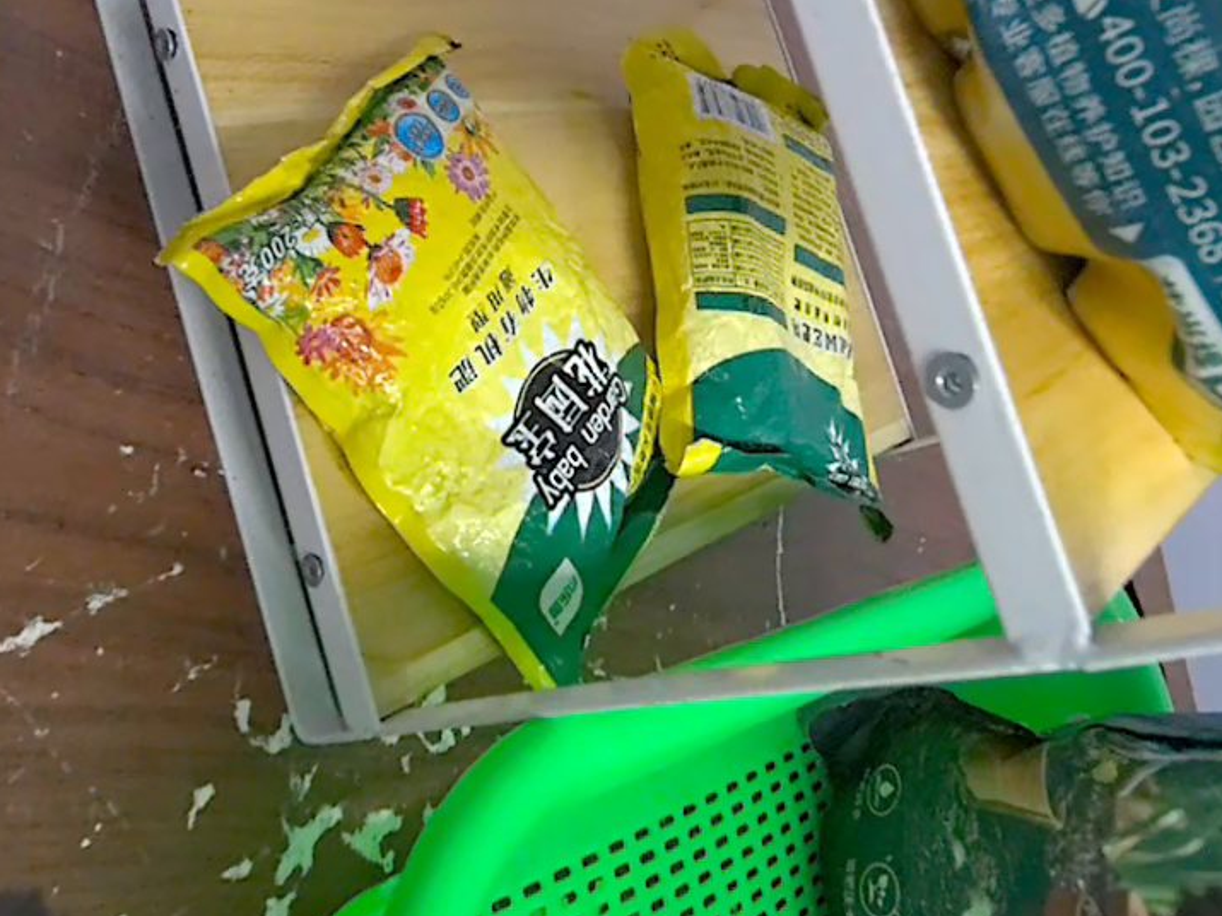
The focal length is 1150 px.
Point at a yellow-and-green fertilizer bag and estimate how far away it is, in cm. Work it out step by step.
Pixel: (397, 264)
Edge pixels: (303, 148), (641, 542)
Size in the image = sqrt((641 - 303)^2 + (542 - 148)^2) = 519 px
Real size: about 13.7 cm
Distance from the camera = focal length * real size / size in the image = 1150 * 13.7 / 519 = 30.4 cm
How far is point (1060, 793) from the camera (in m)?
0.345
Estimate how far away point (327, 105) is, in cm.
31.2
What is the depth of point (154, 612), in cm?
27.3
